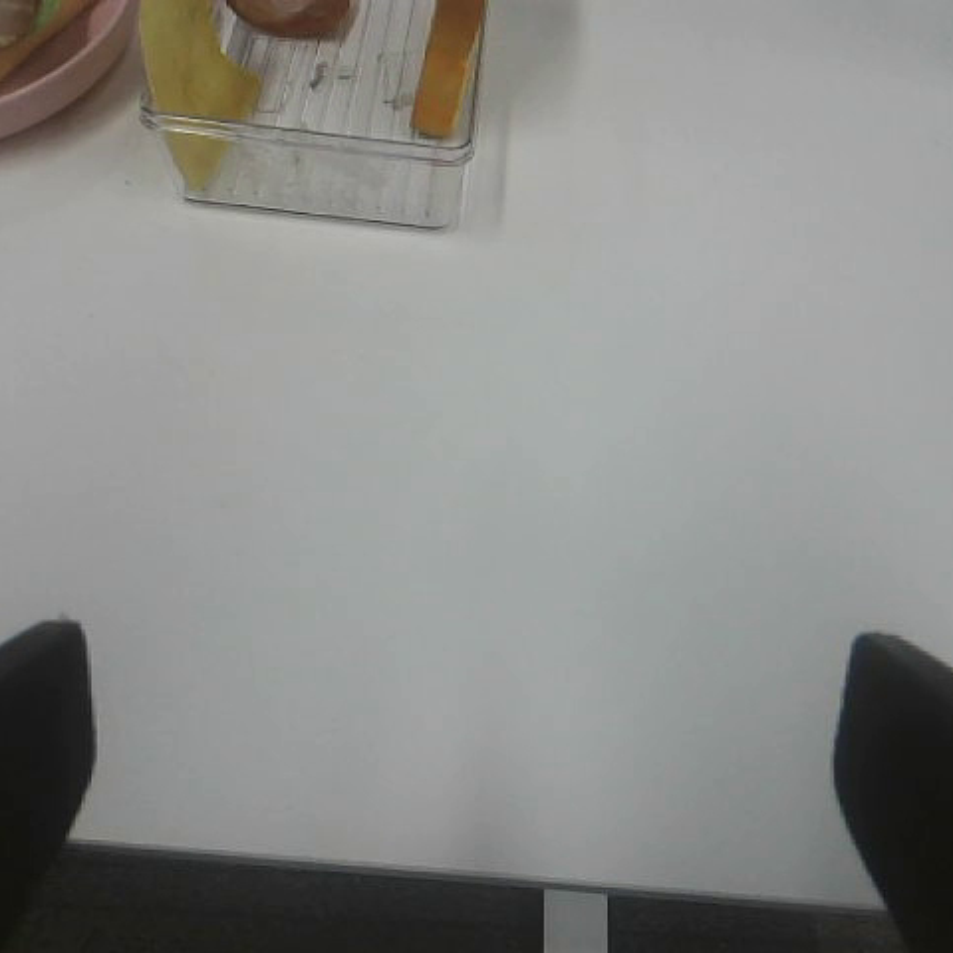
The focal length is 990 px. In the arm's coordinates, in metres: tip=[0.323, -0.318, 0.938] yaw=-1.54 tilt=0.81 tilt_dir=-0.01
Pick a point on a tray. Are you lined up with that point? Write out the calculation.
Tray: pixel (316, 167)
Spot straight below the gripper: (431, 834)
Gap right in the image ≈ -0.049 m
Gap up in the image ≈ 0.250 m
Image right, in the arm's axes = (cos(yaw), sin(yaw)) = (cos(-1.54), sin(-1.54)) = (0.031, -1.000)
Image up, in the arm's axes = (-sin(yaw), cos(yaw)) = (1.000, 0.031)
Move = gap right × image right + gap up × image up = -0.049 × (0.031, -1.000) + 0.250 × (1.000, 0.031) = (0.248, 0.057) m
Goal = tip + move = (0.323, -0.318) + (0.248, 0.057) = (0.571, -0.261) m
Distance to move = √(0.248² + 0.057²) = 0.254 m
Lined up (within 0.02 m)? 0.254 ≥ 0.02, so no
